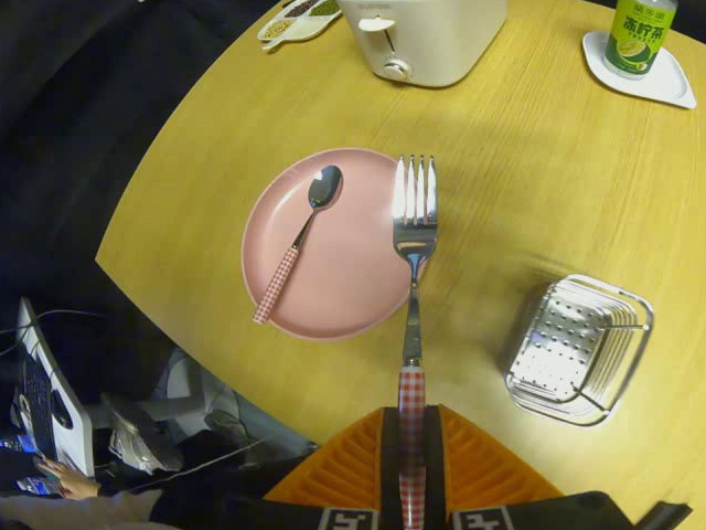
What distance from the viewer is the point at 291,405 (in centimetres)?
33.6

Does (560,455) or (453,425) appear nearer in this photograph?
(453,425)

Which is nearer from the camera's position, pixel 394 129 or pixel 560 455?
pixel 560 455

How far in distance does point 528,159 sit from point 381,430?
0.313 m

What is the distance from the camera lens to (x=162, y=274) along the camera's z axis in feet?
1.493

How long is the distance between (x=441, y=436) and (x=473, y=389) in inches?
7.43

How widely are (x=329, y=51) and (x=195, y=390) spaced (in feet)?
4.067

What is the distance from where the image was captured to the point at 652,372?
0.706ft

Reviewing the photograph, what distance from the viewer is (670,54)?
245 millimetres

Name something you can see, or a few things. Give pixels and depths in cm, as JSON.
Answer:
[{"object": "wooden table", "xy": [539, 194], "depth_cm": 29.9}, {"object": "toaster", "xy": [424, 11], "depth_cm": 24.0}, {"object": "fork", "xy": [414, 226], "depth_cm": 20.2}]

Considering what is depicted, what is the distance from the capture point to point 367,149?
342mm

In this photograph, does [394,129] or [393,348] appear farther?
[394,129]

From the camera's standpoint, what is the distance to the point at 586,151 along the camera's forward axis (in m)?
0.286

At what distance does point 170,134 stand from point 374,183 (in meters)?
0.425

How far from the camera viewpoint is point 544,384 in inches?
10.03

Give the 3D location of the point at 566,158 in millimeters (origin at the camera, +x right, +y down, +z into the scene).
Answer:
(203, -123, 294)

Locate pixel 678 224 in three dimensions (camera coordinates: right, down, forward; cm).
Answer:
(29.8, -4.7, 23.3)

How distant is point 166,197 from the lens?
49.0cm
